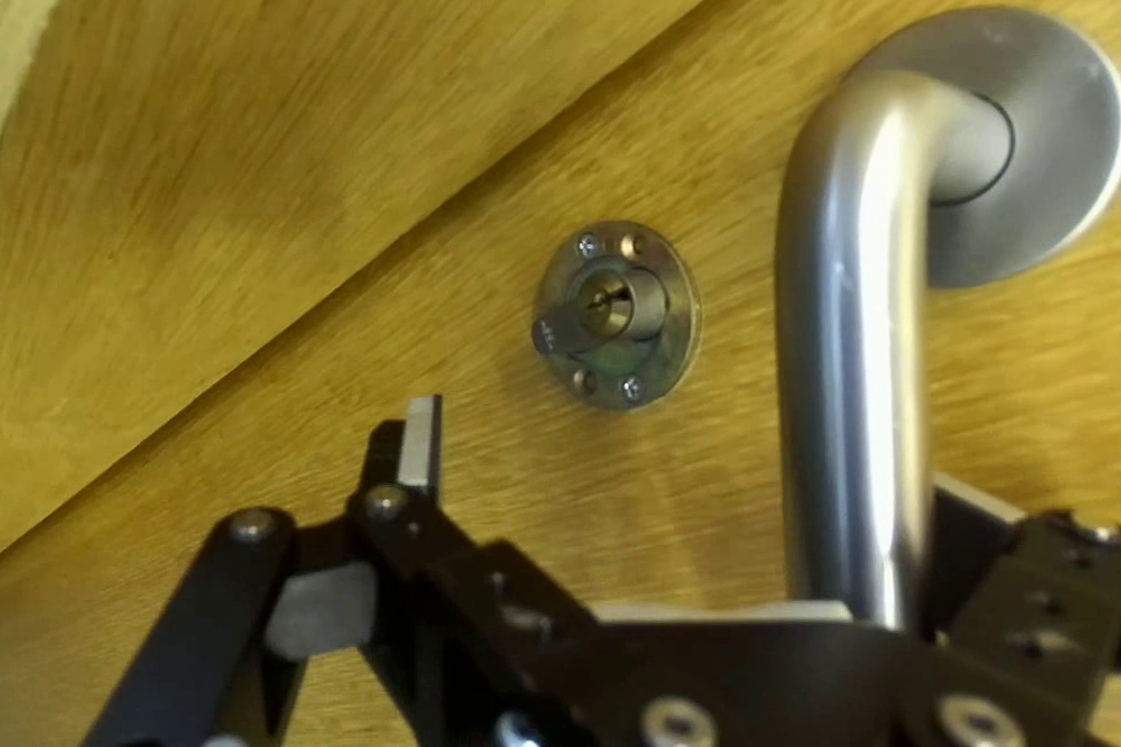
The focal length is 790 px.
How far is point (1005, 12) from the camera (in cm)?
13.2
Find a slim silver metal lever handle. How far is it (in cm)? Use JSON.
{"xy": [903, 147], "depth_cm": 10.1}
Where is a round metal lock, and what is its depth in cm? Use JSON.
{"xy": [616, 314], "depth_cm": 17.5}
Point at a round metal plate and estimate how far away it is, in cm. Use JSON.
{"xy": [1000, 49], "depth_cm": 13.2}
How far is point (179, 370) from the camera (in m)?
0.300
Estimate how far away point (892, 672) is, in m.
0.078
